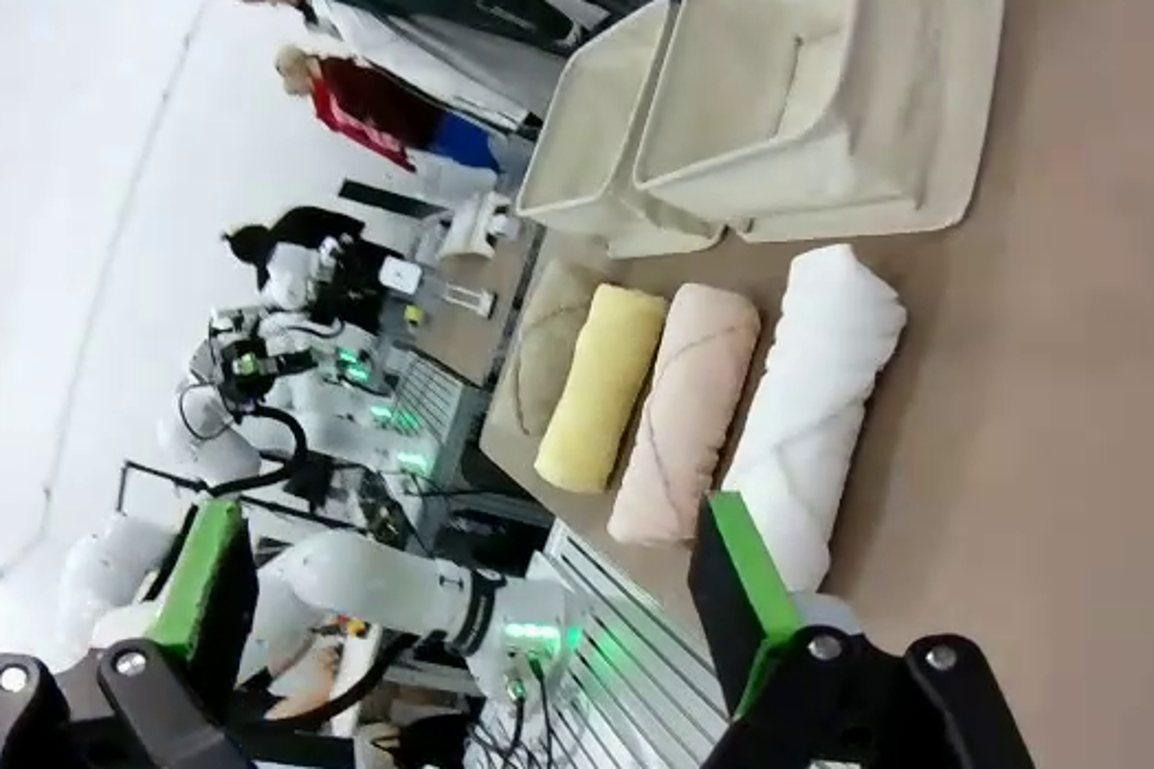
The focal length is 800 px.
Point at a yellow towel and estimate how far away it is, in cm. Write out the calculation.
Position in the image: (616, 343)
Edges: (564, 489), (636, 290)
Apparent size = √((636 − 564)² + (489 − 290)²) = 212 px
Real size ≈ 21.0 cm
Distance = focal length × real size / apparent size = 800 × 21.0 / 212 = 79.2 cm
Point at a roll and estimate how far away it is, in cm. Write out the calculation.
Position in the image: (711, 330)
Edges: (650, 543), (722, 291)
Apparent size = √((722 − 650)² + (543 − 291)²) = 262 px
Real size ≈ 20.7 cm
Distance = focal length × real size / apparent size = 800 × 20.7 / 262 = 63.2 cm
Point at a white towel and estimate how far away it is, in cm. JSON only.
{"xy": [842, 319], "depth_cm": 45.4}
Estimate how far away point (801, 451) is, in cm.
44.9
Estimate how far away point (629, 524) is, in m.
0.609
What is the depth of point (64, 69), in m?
4.197
